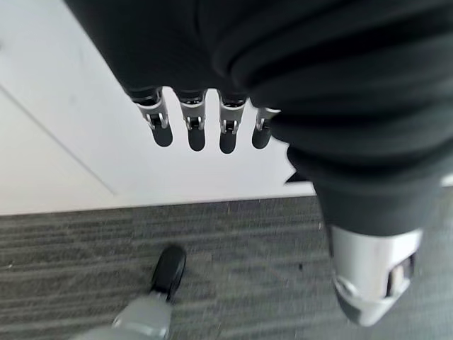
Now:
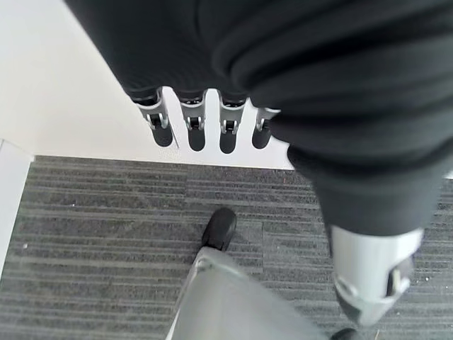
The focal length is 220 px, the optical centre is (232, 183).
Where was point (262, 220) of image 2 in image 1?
[211, 252]
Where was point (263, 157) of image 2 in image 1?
[203, 192]
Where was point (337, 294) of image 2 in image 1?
on the gripper
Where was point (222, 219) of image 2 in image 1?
[170, 258]
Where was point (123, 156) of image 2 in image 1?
[62, 208]
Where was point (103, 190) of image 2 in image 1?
[42, 246]
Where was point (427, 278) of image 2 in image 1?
hidden
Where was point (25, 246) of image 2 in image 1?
out of view
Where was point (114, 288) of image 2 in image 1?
out of view
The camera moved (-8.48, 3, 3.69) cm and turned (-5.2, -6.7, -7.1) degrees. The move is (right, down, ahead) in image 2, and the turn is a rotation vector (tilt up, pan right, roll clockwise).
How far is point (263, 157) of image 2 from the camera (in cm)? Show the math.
Match in image 1: (203, 192)
Lens distortion: small
Without the rotation = (203, 192) rotated by (5.2, 6.7, 7.1) degrees = (229, 170)
Disparity in x = 229 - 263 = -34 px
Pixels from centre = 229 - 232 = -3 px
Depth = (focal length * move right - pixels from centre * move ahead) / disparity = (220 * (-8.48) - (-3) * 3.69) / (-34) = (-1865.6 - (-11.07)) / (-34) = -1854.53 / (-34) = 54.5 cm
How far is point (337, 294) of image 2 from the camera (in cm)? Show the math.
Match in image 1: it moves with the camera, so can't triangulate
Depth by eye: about 8.0 cm
